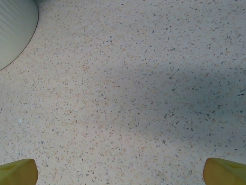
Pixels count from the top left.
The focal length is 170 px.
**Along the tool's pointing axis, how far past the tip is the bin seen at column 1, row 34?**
10.9 in.

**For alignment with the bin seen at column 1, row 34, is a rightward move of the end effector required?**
No.

